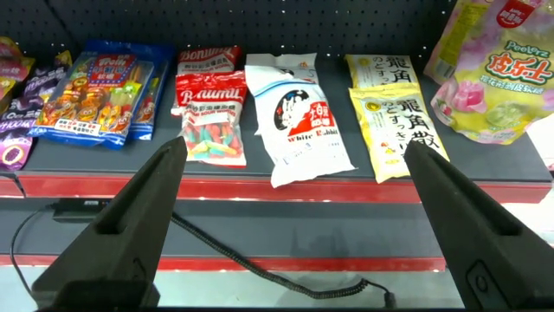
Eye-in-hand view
If this photo were cropped to just its right half, would most of the yellow packet at (395, 121) survive the crop? yes
If someone looked at this image through the back of the sheet, on which side of the yellow packet at (395, 121) would they see the white packet at (299, 130), right or left? right
